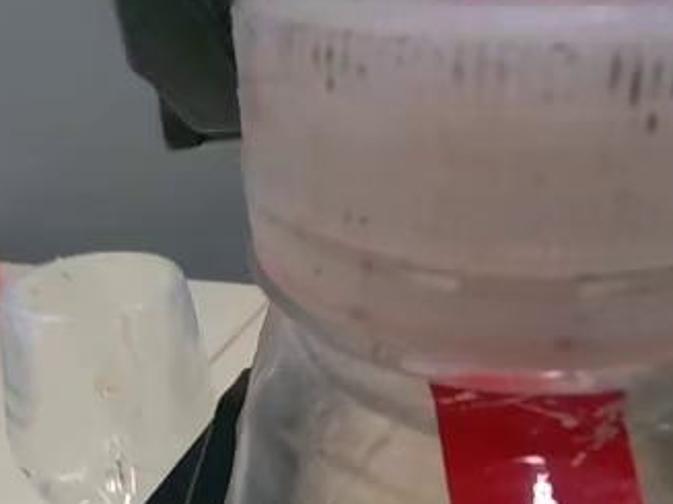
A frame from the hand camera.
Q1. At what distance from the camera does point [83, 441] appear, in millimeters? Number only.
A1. 267

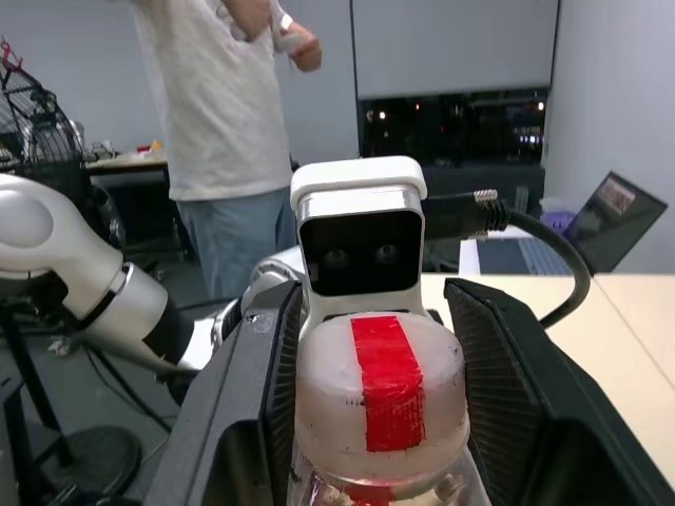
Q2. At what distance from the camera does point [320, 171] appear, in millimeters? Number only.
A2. 134

